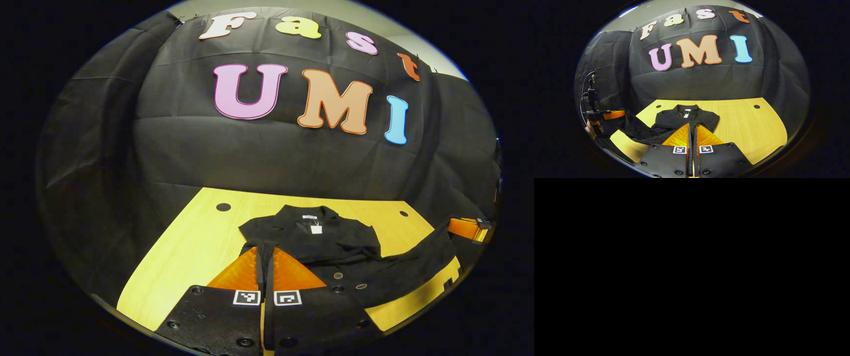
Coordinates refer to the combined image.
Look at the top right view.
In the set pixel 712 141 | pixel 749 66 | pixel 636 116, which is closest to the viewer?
pixel 712 141

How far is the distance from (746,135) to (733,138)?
3.15 inches

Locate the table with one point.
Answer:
[746,123]

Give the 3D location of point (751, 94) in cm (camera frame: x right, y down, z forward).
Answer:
(56.8, -2.1, 60.5)

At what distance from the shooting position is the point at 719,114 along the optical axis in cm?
51.7

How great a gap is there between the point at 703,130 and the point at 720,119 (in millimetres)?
403

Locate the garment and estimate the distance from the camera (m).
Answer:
(684,119), 0.502 m

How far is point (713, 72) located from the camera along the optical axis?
643 millimetres

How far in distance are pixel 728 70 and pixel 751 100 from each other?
36.5 cm

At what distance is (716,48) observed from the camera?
1.748ft

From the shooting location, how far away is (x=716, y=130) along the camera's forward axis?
1.260 ft

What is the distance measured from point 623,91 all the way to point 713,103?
1147mm

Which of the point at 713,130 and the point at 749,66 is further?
the point at 749,66

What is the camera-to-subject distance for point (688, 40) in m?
0.548

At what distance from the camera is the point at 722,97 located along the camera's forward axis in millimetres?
713

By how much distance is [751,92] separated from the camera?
1.942 ft

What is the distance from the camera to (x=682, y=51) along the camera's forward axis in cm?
61.9

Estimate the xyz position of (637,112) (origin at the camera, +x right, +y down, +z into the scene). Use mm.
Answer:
(-849, 294, 1092)
